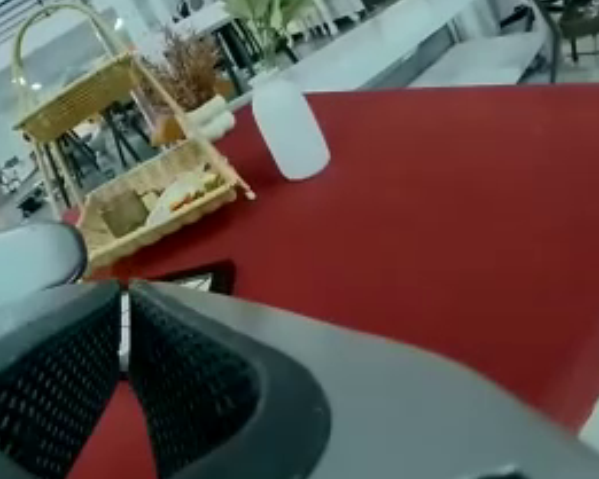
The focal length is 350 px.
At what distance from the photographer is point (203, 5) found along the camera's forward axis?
92.6 centimetres

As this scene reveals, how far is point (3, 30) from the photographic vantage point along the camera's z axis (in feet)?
10.083

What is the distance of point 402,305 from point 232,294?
0.132 meters

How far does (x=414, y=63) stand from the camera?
6.493 ft

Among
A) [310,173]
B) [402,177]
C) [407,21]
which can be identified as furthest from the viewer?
[407,21]

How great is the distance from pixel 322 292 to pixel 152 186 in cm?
38.2

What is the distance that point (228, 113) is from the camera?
0.691 m

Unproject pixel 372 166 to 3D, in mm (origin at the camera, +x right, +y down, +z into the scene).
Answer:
(78, -72, 385)

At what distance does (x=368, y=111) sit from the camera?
50.2 cm

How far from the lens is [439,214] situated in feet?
0.961

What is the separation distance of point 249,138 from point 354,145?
9.45 inches

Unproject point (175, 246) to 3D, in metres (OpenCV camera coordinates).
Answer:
(-0.135, 0.012, 0.389)

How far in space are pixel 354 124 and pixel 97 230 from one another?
388mm

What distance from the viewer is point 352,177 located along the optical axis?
38.3 centimetres

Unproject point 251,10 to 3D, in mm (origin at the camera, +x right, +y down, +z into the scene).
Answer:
(-32, -226, 306)

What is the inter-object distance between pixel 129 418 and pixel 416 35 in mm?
1424

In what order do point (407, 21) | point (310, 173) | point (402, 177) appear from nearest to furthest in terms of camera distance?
point (402, 177), point (310, 173), point (407, 21)

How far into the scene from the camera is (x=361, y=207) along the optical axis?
0.339m

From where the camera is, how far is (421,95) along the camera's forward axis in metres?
0.467

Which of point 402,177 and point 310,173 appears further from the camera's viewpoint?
point 310,173

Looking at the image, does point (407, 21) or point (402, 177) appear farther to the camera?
point (407, 21)

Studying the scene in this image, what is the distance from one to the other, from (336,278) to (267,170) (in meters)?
0.235
